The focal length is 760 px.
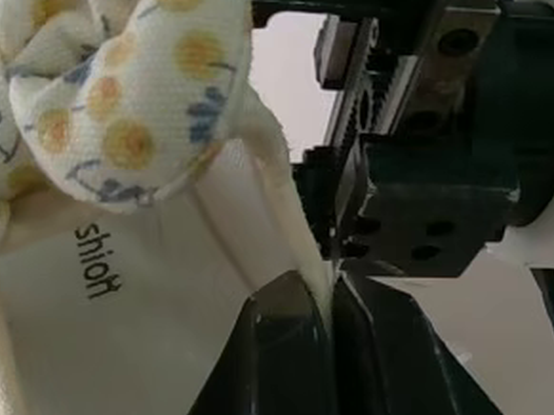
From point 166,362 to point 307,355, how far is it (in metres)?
0.06

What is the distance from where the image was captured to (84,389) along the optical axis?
0.396 feet

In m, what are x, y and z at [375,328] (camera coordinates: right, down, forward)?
(0.010, 0.012, 0.076)

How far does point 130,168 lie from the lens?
0.08 meters

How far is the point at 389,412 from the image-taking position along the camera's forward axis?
0.07m

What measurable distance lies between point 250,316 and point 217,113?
2.1 centimetres

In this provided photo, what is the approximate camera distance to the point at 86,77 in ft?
0.26

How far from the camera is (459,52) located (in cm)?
12.5

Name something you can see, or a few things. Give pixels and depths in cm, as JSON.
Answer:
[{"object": "fabric bow", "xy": [31, 88], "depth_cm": 8.5}]

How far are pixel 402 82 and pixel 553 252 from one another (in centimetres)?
5.4

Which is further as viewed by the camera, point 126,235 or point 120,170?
point 126,235

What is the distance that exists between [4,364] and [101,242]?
0.03 m

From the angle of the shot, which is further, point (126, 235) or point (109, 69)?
point (126, 235)

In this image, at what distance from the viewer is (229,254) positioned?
124mm

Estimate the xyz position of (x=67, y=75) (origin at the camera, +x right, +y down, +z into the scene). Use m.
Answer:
(-0.023, -0.014, 0.083)

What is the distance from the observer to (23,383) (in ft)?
0.39

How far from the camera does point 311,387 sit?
6.7 cm
